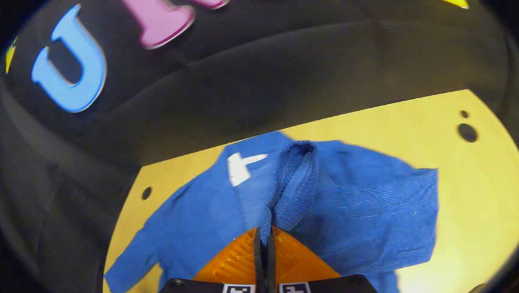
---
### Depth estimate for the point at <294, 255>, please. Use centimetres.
9.4 cm.

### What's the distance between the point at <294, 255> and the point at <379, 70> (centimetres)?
45.1 cm.

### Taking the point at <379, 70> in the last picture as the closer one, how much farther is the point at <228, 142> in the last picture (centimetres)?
20.4 cm.

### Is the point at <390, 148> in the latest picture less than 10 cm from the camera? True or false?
False.

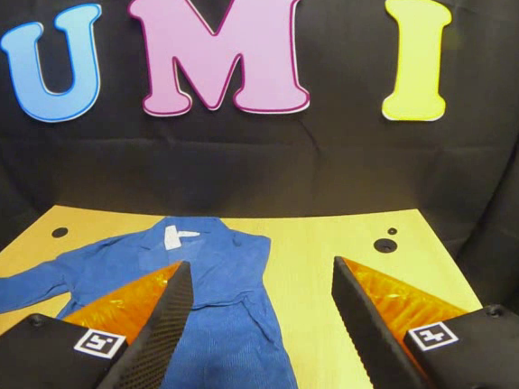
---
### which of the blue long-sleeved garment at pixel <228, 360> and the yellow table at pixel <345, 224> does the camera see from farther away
The yellow table.

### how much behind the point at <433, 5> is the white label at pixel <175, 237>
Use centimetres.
28.2 cm.

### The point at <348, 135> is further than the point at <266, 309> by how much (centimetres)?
13.3 cm.

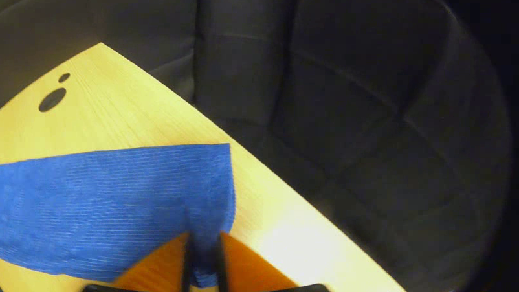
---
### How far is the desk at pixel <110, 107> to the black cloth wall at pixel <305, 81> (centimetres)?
50.7 cm.

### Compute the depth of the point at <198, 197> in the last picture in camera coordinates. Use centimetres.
14.6 cm.

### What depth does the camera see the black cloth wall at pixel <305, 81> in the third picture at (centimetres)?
56.4 cm.

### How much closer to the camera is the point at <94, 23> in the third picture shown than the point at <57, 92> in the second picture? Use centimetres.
29.0 cm.

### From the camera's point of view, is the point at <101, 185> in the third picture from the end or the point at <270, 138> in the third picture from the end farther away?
The point at <101, 185> in the third picture from the end.

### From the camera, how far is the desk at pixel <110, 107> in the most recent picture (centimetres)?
19.0 cm.

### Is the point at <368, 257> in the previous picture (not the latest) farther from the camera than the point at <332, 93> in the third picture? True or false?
True.

